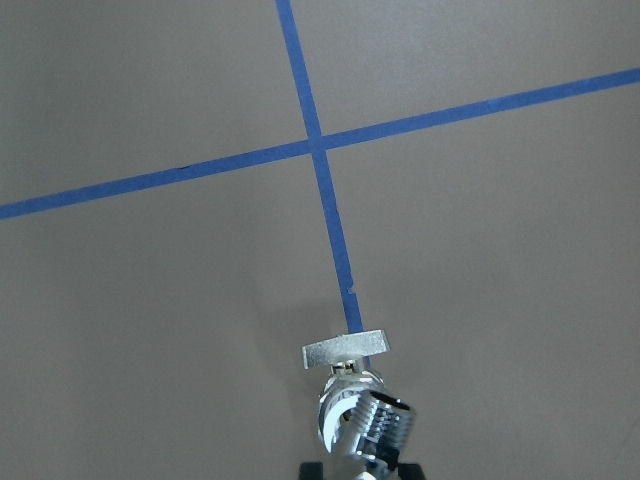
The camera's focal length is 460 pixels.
How far does the camera sit from the surface at (206, 354), in cm? No need to be exact. Don't use digits.
thirty centimetres

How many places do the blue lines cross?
The blue lines cross in one place.

Ranking the surface at (593, 458) and the spot located at (384, 429) by distance from the camera, which comes out farther?
the surface at (593, 458)

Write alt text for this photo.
A shiny metal object at the bottom of a grey surface marked with crossing blue lines.

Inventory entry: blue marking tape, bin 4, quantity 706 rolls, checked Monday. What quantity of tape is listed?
706 rolls

Give me the depth of the surface at (380, 36). (Unit: cm) No need to be exact. Don't use digits.
thirty-two centimetres

How far does the camera sit from the surface at (24, 106), in cm? No need to be exact. Don't use digits.
thirty-three centimetres

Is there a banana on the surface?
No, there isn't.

